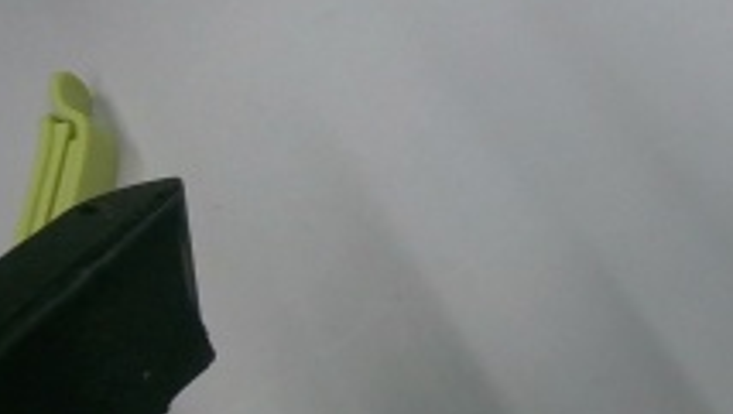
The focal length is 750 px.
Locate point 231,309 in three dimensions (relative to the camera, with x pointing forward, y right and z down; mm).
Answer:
(155, -26, 20)

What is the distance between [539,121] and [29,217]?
0.104 meters

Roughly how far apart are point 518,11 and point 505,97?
2.3 centimetres

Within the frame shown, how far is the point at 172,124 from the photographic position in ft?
0.568

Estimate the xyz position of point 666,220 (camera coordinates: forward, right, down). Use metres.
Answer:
(0.143, 0.060, 0.003)

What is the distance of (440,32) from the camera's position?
0.551ft

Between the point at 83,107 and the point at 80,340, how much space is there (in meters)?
0.112

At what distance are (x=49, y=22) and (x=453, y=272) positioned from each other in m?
0.117

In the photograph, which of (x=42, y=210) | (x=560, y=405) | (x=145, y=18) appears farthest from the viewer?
(x=145, y=18)

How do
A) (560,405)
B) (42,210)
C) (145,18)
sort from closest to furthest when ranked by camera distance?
(560,405)
(42,210)
(145,18)

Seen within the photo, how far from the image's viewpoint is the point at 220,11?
0.182m

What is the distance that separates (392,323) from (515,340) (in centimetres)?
2.4

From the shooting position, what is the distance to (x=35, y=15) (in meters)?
0.192

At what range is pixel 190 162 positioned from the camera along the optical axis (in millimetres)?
169

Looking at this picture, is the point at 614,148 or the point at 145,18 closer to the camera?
the point at 614,148

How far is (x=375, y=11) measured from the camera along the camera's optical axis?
6.82 inches

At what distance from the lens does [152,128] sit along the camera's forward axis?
0.571 ft

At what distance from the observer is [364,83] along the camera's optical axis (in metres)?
0.167

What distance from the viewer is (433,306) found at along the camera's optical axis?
0.147m

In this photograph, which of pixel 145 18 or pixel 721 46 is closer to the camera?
pixel 721 46

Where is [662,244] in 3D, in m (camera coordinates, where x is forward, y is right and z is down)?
(0.141, 0.059, 0.008)

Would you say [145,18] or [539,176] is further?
[145,18]

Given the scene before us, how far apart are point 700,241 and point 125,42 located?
0.137 meters
